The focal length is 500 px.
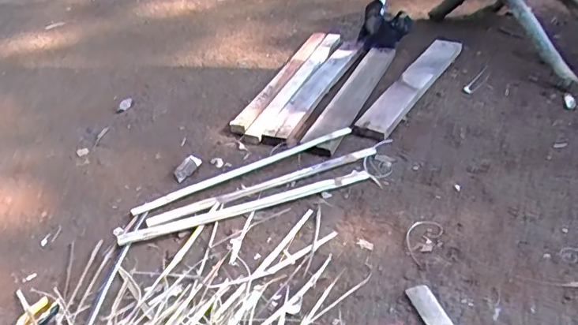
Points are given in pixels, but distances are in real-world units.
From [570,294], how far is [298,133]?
80.5 cm

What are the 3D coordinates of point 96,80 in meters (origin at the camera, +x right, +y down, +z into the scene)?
(-0.752, -0.320, 1.967)

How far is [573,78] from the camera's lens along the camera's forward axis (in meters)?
1.489

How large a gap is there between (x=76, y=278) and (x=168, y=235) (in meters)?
0.218

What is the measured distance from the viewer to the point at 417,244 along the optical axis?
1084 millimetres

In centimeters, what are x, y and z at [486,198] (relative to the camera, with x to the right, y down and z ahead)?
(46.4, 8.5, 118.4)

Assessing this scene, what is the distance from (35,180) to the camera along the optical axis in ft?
4.699

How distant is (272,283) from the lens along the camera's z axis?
1025mm

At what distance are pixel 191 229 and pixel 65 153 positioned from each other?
0.588 meters

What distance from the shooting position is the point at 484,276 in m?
0.994

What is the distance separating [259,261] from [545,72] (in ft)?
3.495

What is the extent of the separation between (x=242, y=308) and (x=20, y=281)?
52.2cm

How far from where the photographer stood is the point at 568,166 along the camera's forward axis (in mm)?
1225

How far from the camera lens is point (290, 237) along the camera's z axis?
114.4 cm

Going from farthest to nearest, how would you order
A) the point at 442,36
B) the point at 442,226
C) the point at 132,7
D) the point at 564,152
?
the point at 132,7
the point at 442,36
the point at 564,152
the point at 442,226

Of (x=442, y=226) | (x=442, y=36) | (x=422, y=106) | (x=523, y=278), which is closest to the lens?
(x=523, y=278)

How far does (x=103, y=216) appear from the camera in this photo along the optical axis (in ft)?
4.193

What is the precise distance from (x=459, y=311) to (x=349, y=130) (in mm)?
647

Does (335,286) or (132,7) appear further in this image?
(132,7)

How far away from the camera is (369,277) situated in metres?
1.025

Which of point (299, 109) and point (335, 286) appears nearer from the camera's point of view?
point (335, 286)

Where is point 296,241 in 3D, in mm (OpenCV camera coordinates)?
(17, 179, 1134)

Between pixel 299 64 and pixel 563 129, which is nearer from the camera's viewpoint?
pixel 563 129
